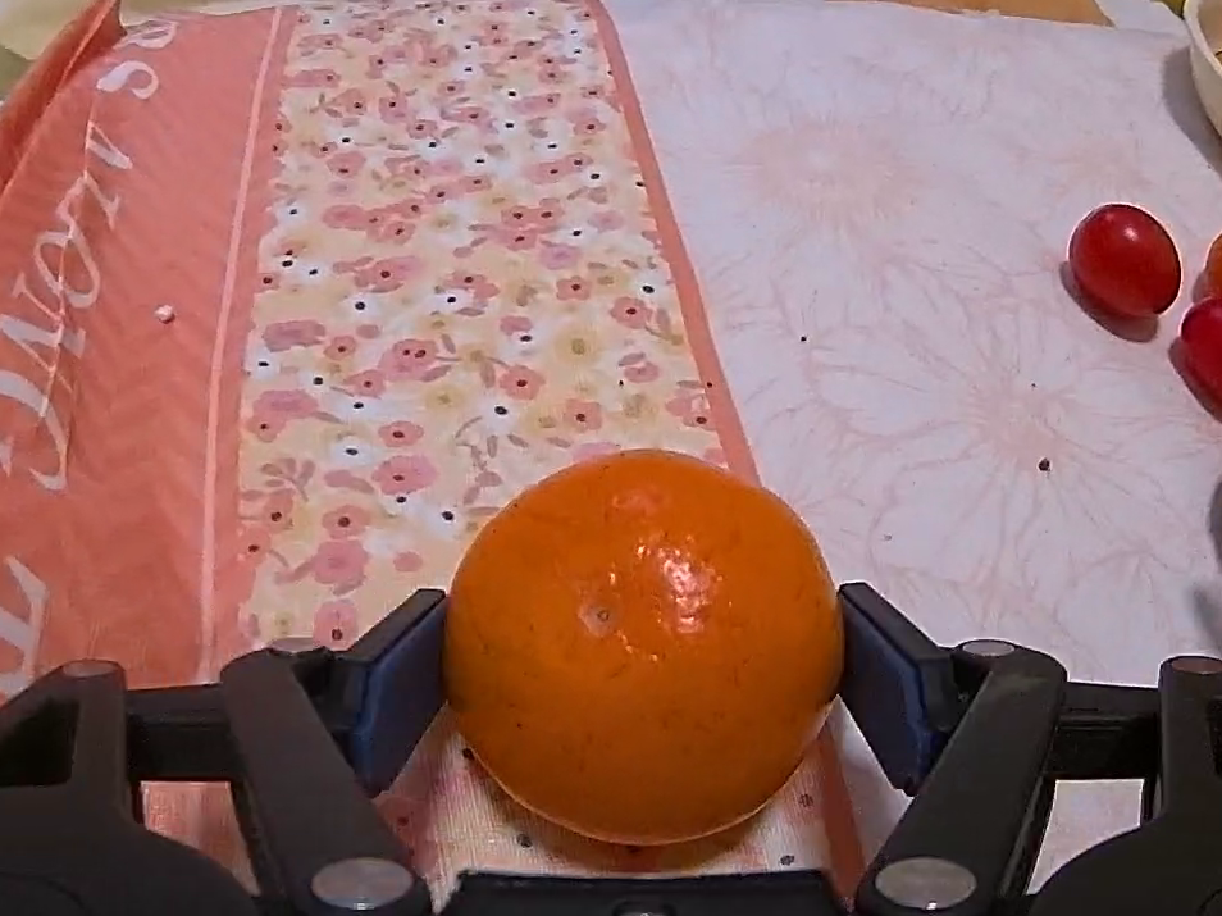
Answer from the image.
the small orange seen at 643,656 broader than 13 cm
No
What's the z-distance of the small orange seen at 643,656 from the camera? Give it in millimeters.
It's roughly 121 mm from the lens.
